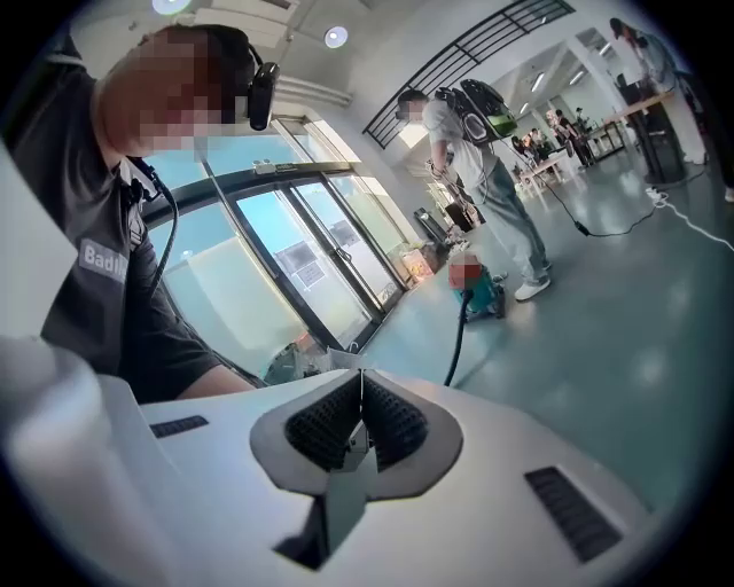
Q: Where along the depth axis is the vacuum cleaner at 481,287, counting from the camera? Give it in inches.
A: Looks like 42.7 inches.
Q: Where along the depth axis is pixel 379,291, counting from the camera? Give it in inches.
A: Looks like 103.2 inches.
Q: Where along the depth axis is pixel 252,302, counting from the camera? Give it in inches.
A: Looks like 62.0 inches.
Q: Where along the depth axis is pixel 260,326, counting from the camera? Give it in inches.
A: Looks like 61.2 inches.
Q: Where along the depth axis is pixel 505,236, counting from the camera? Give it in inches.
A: Looks like 36.4 inches.
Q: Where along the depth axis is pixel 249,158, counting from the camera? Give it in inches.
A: Looks like 79.5 inches.
